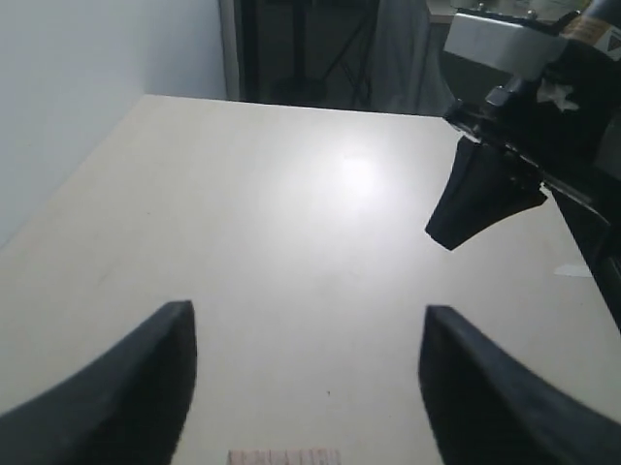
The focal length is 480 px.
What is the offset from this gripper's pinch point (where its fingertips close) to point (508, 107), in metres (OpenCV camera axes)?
(0.122, -0.096, 0.178)

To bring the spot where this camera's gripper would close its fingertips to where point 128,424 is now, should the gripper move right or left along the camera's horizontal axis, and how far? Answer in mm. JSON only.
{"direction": "left", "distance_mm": 31}

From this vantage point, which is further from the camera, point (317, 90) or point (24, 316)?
point (317, 90)

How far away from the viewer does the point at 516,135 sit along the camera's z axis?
0.30 meters

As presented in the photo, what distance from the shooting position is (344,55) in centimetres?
270.0

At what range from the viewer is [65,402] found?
2.86 inches

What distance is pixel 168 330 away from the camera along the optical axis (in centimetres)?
9.8

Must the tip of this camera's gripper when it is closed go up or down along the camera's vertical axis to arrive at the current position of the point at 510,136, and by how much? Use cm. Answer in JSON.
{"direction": "up", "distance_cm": 7.9}

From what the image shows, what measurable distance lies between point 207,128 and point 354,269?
1.336 ft

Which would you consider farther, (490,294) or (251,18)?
(251,18)

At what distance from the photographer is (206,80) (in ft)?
4.30

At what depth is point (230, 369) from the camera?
452mm

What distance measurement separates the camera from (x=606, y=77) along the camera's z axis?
0.27m

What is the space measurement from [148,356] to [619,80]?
291 millimetres

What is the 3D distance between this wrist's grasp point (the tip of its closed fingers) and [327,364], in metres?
0.36

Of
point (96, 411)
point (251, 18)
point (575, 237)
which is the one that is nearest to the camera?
point (96, 411)

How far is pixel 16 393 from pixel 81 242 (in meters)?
0.20

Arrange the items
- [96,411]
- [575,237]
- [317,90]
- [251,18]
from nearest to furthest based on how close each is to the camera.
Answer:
[96,411], [575,237], [251,18], [317,90]

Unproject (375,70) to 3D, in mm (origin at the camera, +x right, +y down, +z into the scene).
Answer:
(342, -725, 2464)

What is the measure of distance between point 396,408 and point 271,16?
2.56 m

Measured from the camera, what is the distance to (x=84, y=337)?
0.48 meters

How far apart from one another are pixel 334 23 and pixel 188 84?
2071 mm

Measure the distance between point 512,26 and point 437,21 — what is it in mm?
1323

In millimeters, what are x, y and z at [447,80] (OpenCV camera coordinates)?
(626, -585, 2158)

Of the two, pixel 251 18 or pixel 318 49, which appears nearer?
pixel 251 18

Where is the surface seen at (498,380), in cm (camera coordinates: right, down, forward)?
(3.3, 2.9, 8.3)

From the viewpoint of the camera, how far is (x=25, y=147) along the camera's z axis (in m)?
0.60
